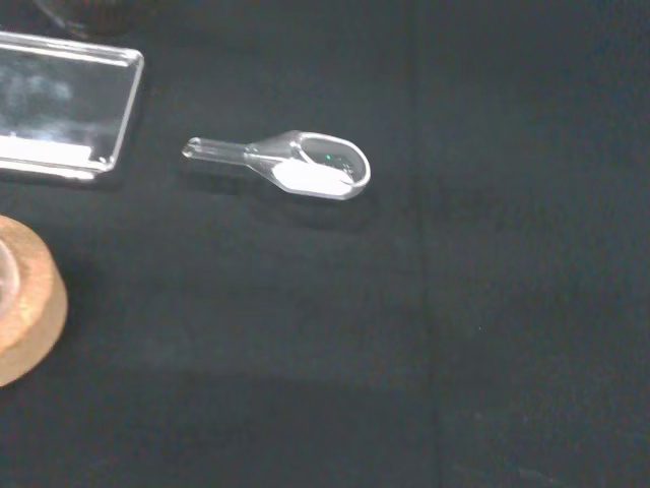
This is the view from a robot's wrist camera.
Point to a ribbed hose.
I'd need a view that shows the ribbed hose, and this one doesn't.
